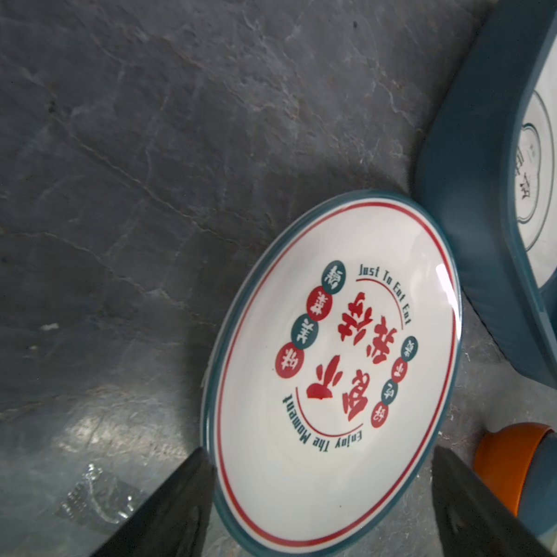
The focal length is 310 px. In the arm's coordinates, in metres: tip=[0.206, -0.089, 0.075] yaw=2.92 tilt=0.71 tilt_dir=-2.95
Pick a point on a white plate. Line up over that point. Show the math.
White plate: at (328, 387)
Going straight down, the gripper lands at: (242, 386)
Offset right in the picture ≈ 0.058 m
Offset up in the picture ≈ -0.025 m
Picture right, in the arm's axes = (cos(yaw), sin(yaw)) = (cos(2.92), sin(2.92)) = (-0.976, 0.220)
Picture up, in the arm's axes = (-sin(yaw), cos(yaw)) = (-0.220, -0.976)
Move = offset right * picture right + offset up * picture up = 0.058 * (-0.976, 0.220) + (-0.025) * (-0.220, -0.976) = (-0.051, 0.037) m
Goal = tip + move = (0.206, -0.089) + (-0.051, 0.037) = (0.155, -0.052) m
Distance to move = sqrt((-0.051)^2 + 0.037^2) = 0.063 m
Lined up to begin with (within 0.02 m)? 0.063 >= 0.02, so no
